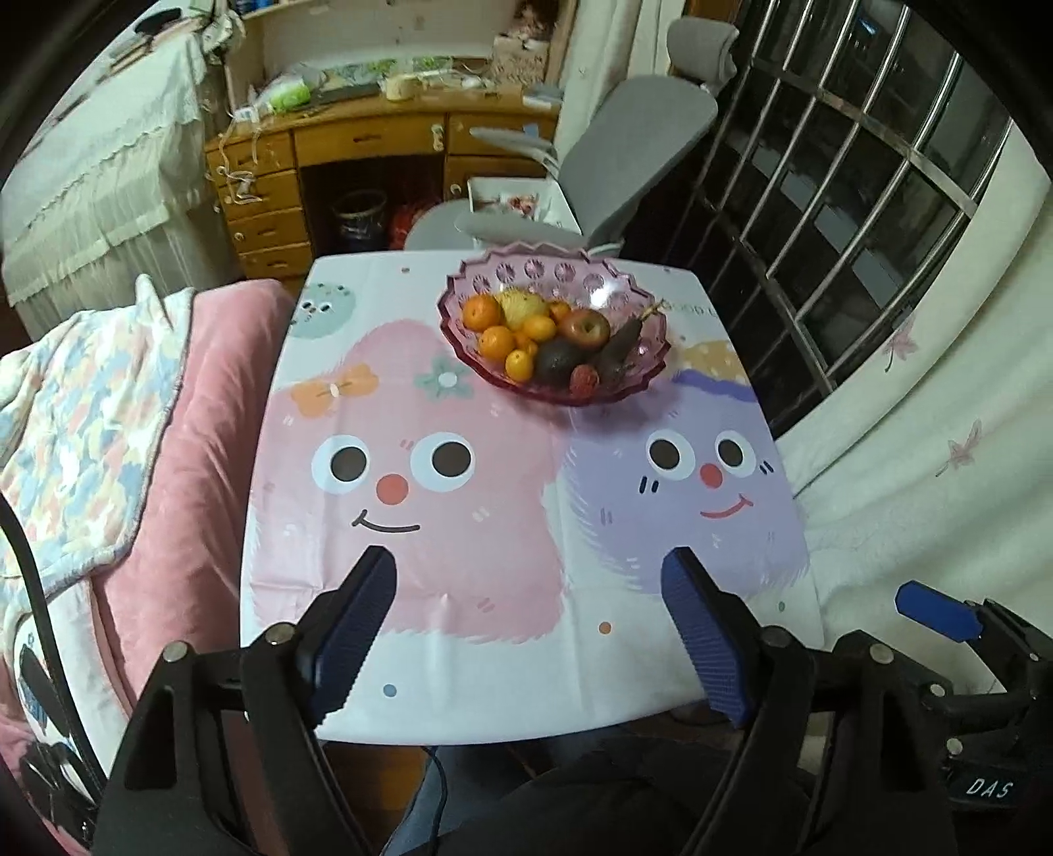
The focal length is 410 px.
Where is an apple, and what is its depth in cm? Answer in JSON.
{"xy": [586, 328], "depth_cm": 46.8}
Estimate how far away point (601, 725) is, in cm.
31.5
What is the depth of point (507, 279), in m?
0.513
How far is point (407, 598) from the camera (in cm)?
35.1
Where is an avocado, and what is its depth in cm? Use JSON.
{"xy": [557, 357], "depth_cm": 41.3}
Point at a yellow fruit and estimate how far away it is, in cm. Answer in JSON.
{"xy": [499, 340], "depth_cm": 42.6}
